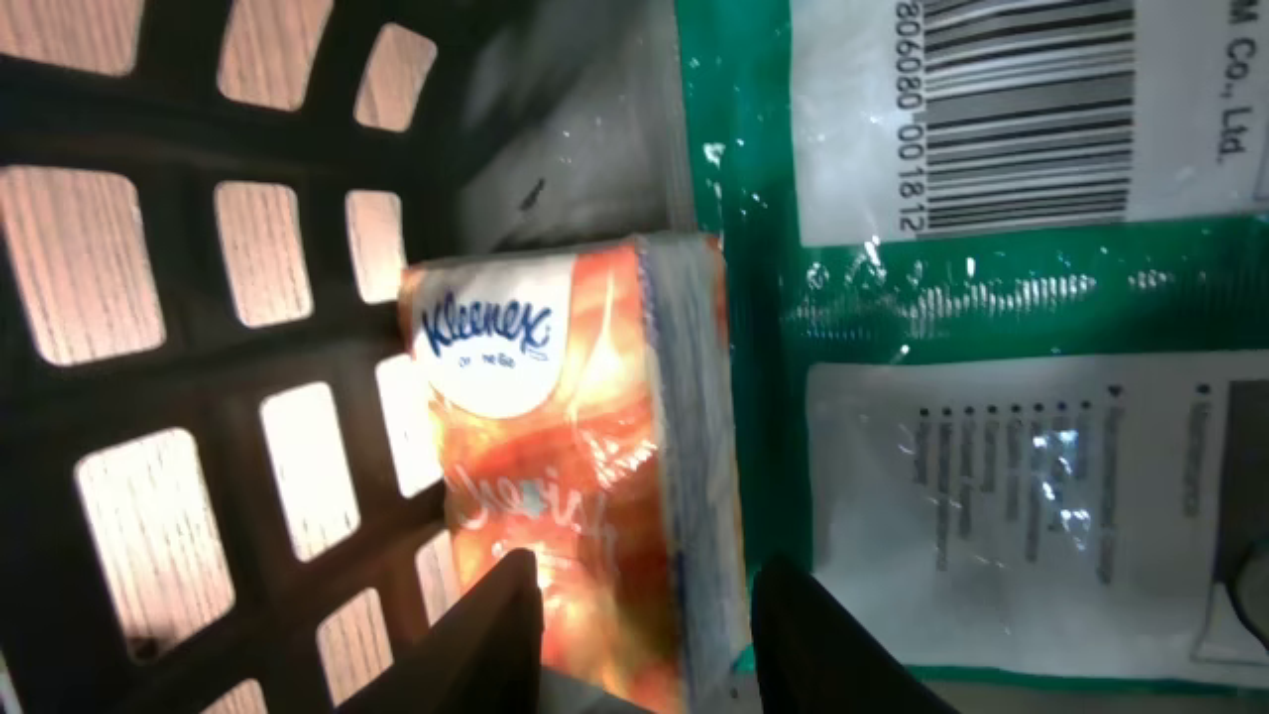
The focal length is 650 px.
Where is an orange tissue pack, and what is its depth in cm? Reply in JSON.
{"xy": [570, 338], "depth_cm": 9.1}
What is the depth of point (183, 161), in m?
0.079
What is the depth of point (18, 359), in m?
0.065
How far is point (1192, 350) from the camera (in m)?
0.098
